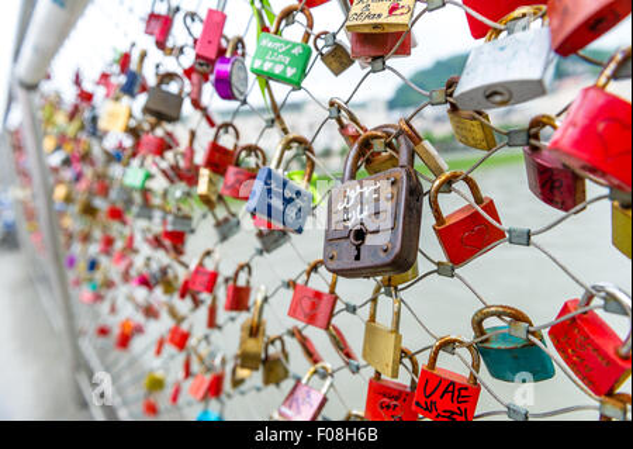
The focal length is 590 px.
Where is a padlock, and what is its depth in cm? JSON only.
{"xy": [374, 217], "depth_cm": 36.5}
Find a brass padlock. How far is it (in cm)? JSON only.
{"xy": [383, 338], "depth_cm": 43.9}
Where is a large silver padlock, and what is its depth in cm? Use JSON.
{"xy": [509, 64], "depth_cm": 31.3}
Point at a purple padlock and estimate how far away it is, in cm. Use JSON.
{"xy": [232, 72], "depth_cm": 54.4}
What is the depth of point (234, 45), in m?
0.560
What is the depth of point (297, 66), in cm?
46.3
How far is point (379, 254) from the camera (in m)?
0.358
